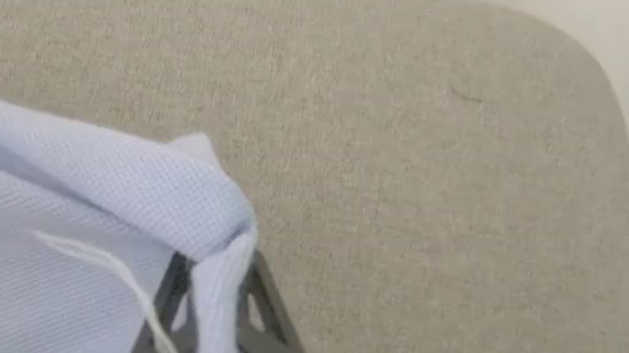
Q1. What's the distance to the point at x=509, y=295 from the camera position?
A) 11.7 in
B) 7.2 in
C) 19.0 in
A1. A

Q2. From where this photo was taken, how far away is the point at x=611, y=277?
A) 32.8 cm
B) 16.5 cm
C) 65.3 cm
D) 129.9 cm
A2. A

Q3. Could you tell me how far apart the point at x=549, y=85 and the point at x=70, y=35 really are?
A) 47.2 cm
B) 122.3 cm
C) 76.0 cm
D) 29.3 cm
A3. D

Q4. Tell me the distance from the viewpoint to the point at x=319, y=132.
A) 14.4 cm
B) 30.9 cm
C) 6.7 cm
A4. B

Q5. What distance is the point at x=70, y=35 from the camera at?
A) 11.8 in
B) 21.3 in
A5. A

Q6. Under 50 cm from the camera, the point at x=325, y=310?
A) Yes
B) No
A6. A

